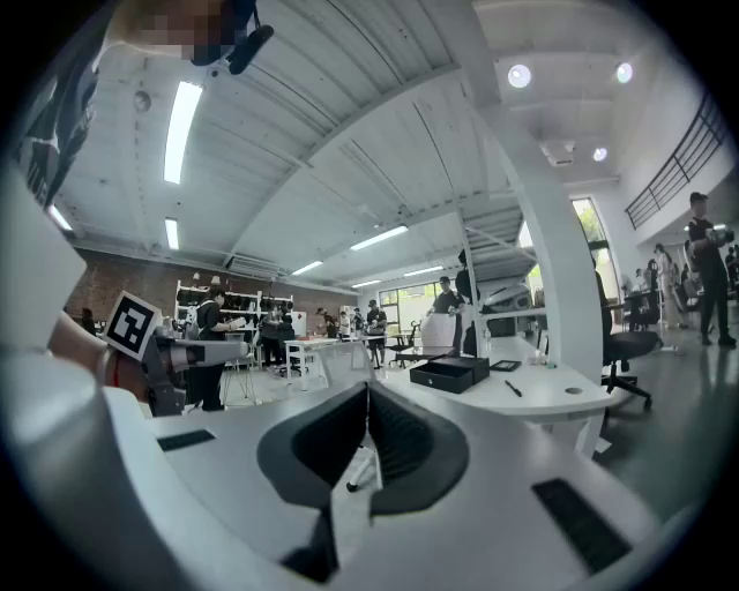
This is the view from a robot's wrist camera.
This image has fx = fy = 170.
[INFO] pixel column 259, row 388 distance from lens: 249.0cm
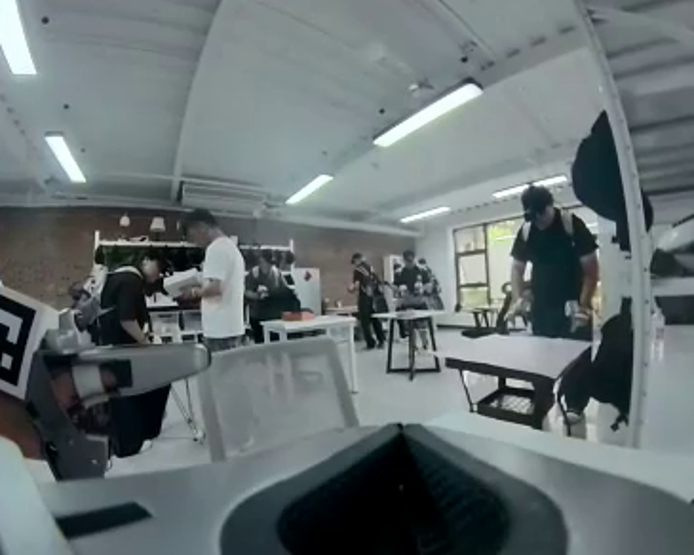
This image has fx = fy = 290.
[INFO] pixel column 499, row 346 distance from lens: 154.8cm
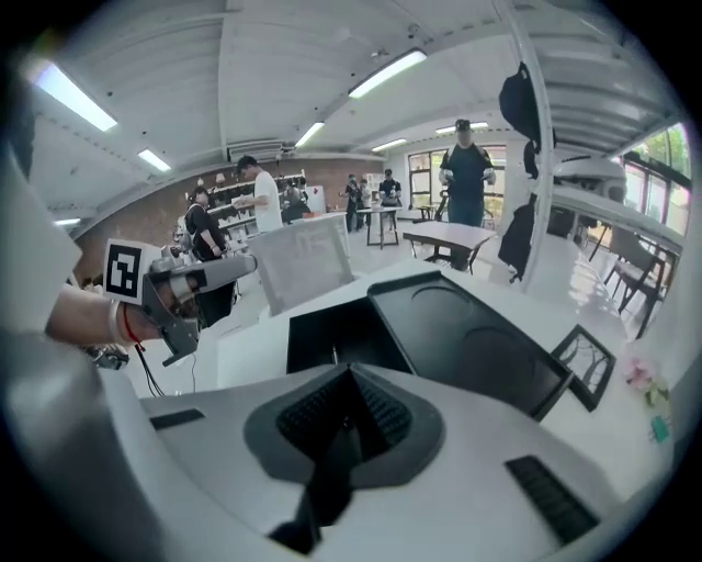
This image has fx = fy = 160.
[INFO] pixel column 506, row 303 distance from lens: 30.0cm
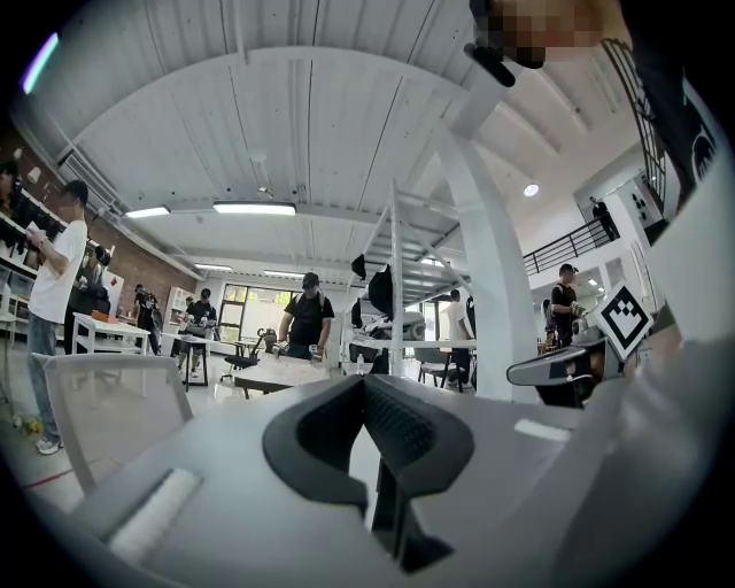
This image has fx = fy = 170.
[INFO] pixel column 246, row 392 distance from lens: 110.5cm
